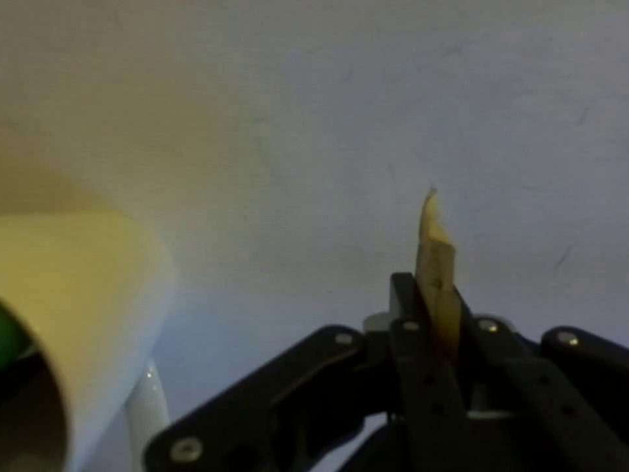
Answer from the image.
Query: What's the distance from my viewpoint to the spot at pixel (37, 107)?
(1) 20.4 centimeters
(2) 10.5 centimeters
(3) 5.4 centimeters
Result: 1
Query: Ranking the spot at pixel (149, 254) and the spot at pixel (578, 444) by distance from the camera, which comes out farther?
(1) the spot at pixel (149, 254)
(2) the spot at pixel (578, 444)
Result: 1
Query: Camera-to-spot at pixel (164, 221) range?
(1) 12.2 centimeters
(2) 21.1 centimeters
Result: 2
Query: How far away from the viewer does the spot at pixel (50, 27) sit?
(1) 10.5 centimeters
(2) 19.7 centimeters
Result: 2
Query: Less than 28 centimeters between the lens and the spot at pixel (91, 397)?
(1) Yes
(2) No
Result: 1
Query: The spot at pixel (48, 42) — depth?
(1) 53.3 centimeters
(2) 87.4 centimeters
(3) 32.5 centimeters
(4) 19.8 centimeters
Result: 4
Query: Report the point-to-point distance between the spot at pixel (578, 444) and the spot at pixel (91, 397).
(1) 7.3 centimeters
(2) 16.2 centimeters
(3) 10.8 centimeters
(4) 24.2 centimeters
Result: 3
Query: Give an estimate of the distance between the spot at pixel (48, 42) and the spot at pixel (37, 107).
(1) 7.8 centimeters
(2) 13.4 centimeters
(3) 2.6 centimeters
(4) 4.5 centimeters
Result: 3
